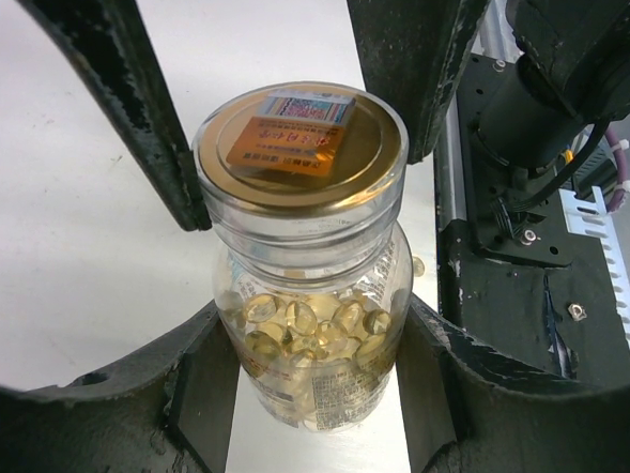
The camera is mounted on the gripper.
In the actual world, the point at x=339, y=226 is how far from the point at x=472, y=60, in meters?
Answer:
Roughly 0.352 metres.
In the actual world, the point at x=315, y=50 is how far from the point at x=366, y=458, in meters?
Answer:
Roughly 0.296 metres.
In the actual world, the point at x=580, y=69 is how far from the point at x=371, y=275, in meters?
Answer:
Roughly 0.193 metres.
Is the point at x=580, y=69 further away from the camera than the point at x=472, y=60?
Answer:
No.
Tell me the distance from the viewpoint to the point at x=339, y=226. In meters, please.
Answer:
Roughly 0.069 metres.
distance camera the point at x=371, y=275
In meters, please.
Answer:
Roughly 0.089 metres.
How far from the camera would you say the point at x=366, y=458 is, in meters?
Answer:
Roughly 0.201 metres.
